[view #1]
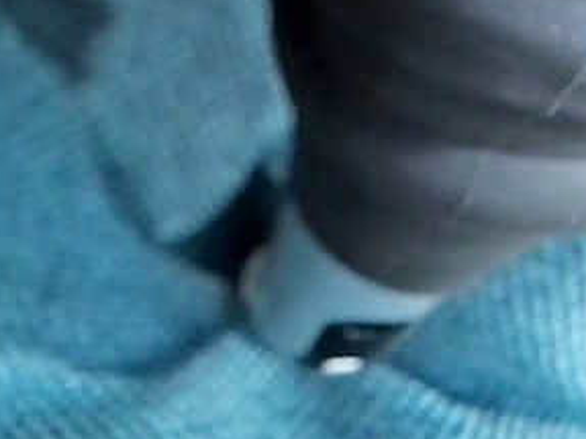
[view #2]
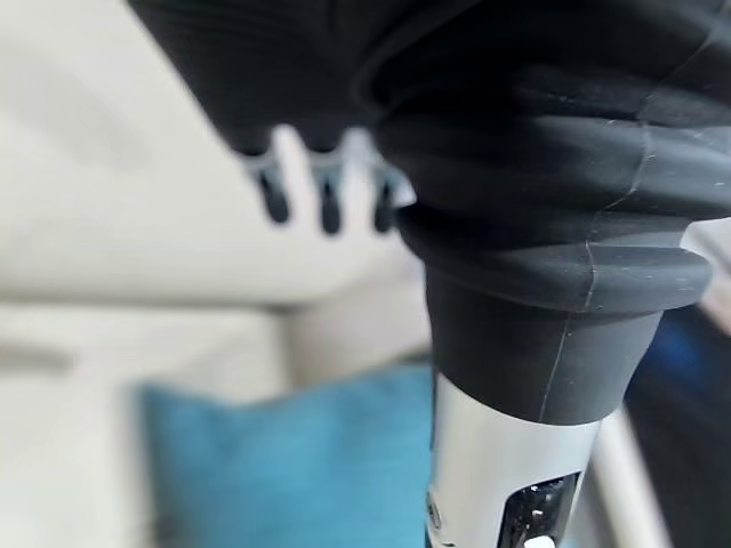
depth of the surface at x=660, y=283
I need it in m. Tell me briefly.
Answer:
Around 0.070 metres.
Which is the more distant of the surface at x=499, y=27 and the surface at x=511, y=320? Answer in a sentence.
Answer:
The surface at x=511, y=320 is farther.
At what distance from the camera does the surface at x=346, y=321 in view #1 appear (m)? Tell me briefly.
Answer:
0.083 metres, roughly.
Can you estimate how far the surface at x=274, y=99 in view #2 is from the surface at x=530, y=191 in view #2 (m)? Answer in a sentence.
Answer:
I'd say 0.058 metres.
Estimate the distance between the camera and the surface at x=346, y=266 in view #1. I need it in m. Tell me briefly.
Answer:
Maybe 0.075 metres.
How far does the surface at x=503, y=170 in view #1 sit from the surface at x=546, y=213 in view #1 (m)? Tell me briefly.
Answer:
Approximately 0.007 metres.
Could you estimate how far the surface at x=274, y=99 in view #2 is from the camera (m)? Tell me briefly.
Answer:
0.079 metres or so.
